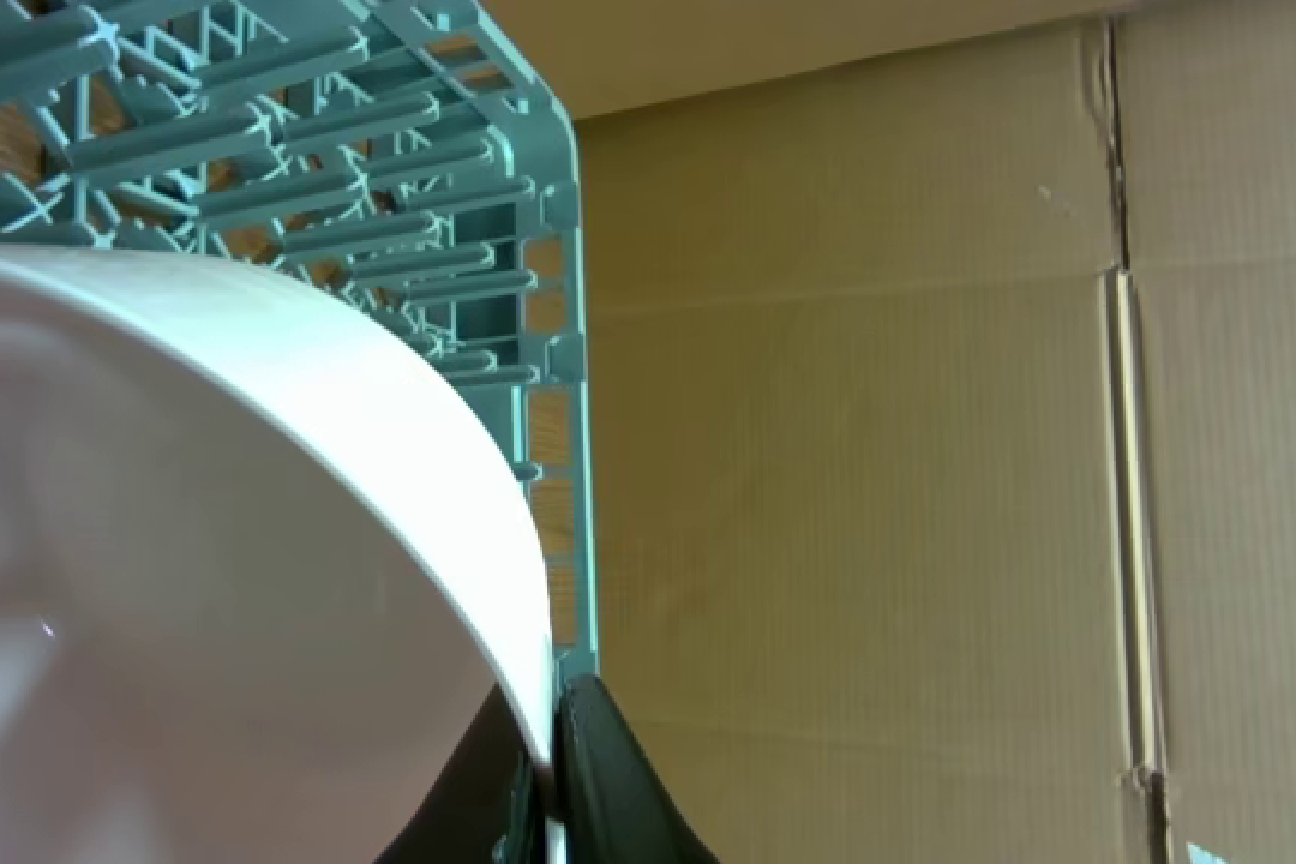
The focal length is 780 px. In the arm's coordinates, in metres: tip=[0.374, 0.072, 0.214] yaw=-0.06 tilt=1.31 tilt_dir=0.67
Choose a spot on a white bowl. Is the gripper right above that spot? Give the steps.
White bowl: pixel (166, 601)
Where the gripper would land: (11, 690)
Error right in the image ≈ 0.015 m
Error up in the image ≈ 0.015 m
Image right, in the arm's axes = (cos(yaw), sin(yaw)) = (cos(-0.06), sin(-0.06)) = (0.998, -0.060)
Image up, in the arm's axes = (-sin(yaw), cos(yaw)) = (0.060, 0.998)
Move = error right · image right + error up · image up = 0.015 · (0.998, -0.060) + 0.015 · (0.060, 0.998) = (0.016, 0.014) m
Goal = tip + move = (0.374, 0.072) + (0.016, 0.014) = (0.390, 0.086) m
Length of the move = √(0.016² + 0.014²) = 0.021 m
Lined up (within 0.02 m)? 0.021 ≥ 0.02, so no
